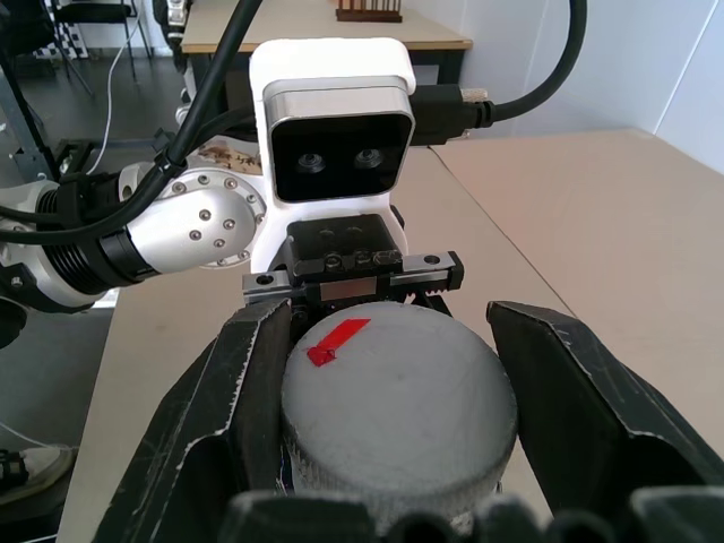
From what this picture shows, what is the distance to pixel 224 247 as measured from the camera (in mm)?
226

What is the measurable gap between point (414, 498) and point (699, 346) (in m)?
0.42

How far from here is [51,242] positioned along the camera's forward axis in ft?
0.65

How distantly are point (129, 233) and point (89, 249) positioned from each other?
0.80 inches

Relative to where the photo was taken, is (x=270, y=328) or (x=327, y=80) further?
(x=327, y=80)

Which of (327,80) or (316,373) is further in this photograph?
(327,80)

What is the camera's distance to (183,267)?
234 mm

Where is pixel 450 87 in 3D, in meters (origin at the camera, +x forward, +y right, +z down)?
(0.147, 0.030, -0.061)

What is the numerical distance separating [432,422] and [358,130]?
8.3cm

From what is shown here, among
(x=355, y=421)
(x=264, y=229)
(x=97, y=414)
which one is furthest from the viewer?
(x=97, y=414)

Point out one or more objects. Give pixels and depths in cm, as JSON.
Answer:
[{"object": "lid", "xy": [396, 396], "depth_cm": 8.5}]

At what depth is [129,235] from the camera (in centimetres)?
21.7

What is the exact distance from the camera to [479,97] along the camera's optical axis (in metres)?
0.15

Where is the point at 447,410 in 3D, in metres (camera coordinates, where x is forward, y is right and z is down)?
(0.083, 0.017, 0.026)

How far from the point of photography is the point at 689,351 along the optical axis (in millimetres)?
378

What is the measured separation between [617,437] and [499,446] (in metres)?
0.02

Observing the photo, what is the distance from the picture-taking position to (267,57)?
122 millimetres

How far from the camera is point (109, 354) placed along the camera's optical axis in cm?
34.3
